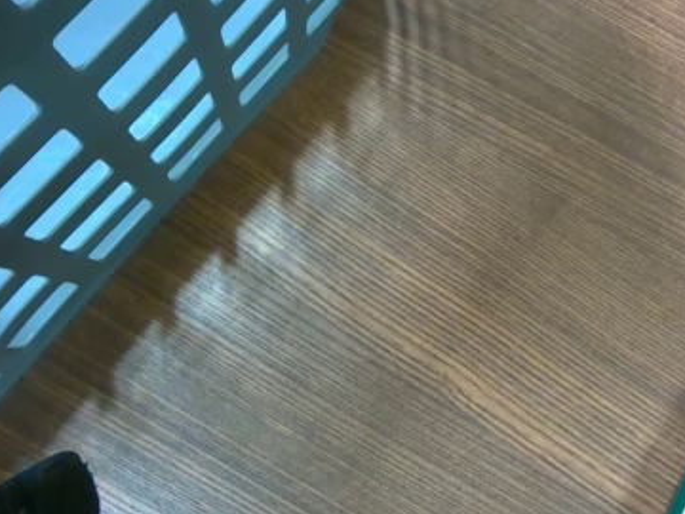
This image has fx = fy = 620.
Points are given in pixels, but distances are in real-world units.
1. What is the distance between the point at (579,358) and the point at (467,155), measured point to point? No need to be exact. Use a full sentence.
The distance of the point at (579,358) from the point at (467,155) is about 0.10 meters.
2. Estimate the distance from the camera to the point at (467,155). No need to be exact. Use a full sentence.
From the viewpoint of this photo, the point at (467,155) is 0.27 meters away.
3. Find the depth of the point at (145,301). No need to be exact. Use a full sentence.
The point at (145,301) has a depth from the camera of 0.26 meters.
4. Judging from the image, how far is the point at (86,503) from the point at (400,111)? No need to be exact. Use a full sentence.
The 3D distance between the point at (86,503) and the point at (400,111) comes to 0.22 meters.
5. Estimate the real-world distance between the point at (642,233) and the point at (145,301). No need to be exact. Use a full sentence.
The distance separating the point at (642,233) and the point at (145,301) is roughly 0.21 meters.
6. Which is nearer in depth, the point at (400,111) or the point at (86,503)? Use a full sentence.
From the camera's viewpoint, the closer of the point at (400,111) and the point at (86,503) is the point at (86,503).
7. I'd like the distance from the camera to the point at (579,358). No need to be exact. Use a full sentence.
The point at (579,358) sits 0.25 meters from the camera.
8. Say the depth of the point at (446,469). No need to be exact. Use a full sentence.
The distance between the lens and the point at (446,469) is 0.24 meters.
